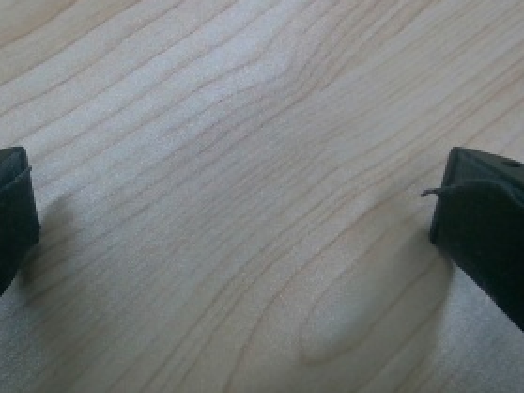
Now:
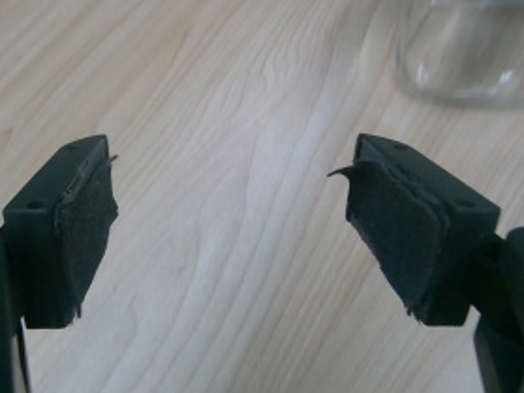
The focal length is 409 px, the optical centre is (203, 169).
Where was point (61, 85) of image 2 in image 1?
out of view
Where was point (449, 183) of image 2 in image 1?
on the gripper
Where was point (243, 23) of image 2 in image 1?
out of view
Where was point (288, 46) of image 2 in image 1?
out of view
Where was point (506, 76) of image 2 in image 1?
out of view
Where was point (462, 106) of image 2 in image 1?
out of view
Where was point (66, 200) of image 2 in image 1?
on the gripper
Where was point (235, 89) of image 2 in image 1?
out of view
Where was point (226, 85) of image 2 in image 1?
out of view
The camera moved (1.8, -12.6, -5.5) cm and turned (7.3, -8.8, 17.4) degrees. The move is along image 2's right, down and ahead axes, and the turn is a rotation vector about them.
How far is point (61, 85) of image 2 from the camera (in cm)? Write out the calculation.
Same point in image 1: out of view, so can't triangulate
Depth ~ 29.7 cm
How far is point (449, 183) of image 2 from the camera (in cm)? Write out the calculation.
Same point in image 1: it moves with the camera, so can't triangulate
Depth ~ 7.8 cm
